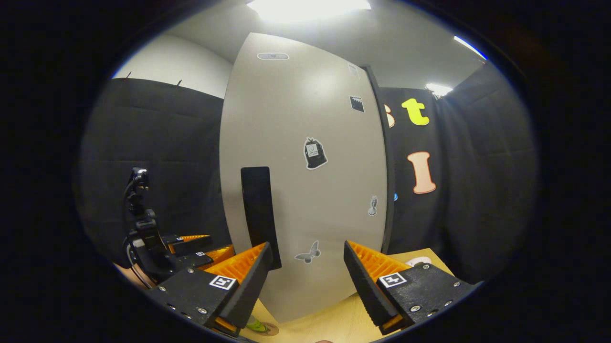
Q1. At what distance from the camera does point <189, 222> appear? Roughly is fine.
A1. Roughly 0.65 m from the viewpoint.

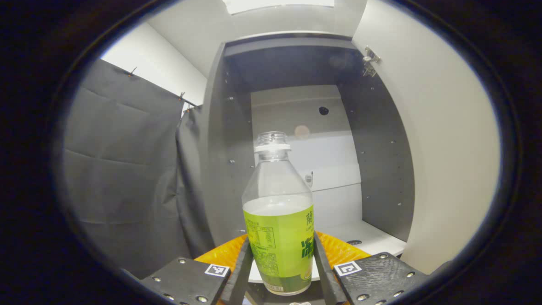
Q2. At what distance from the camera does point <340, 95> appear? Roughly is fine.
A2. Roughly 0.41 m from the viewpoint.

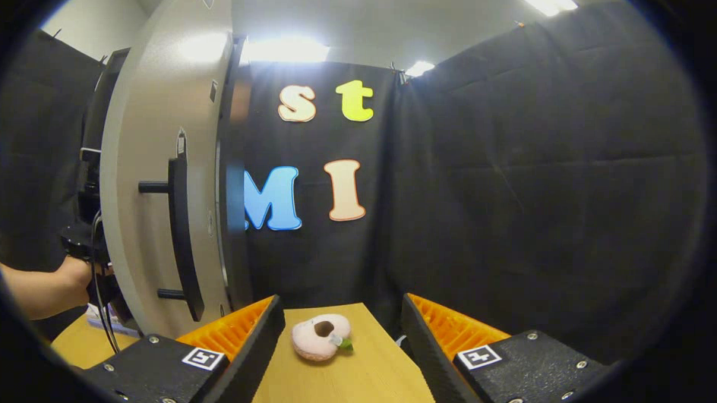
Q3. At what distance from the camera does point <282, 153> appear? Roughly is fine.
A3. Roughly 1.01 m from the viewpoint.

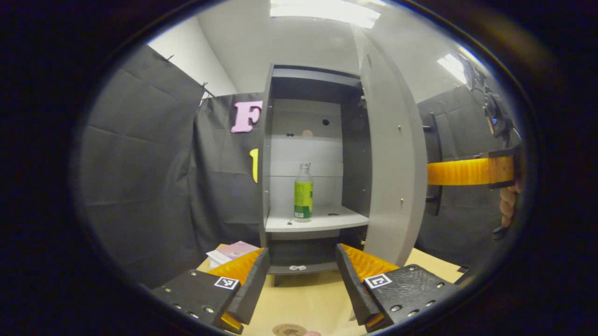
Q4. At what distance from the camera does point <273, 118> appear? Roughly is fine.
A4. Roughly 0.73 m from the viewpoint.

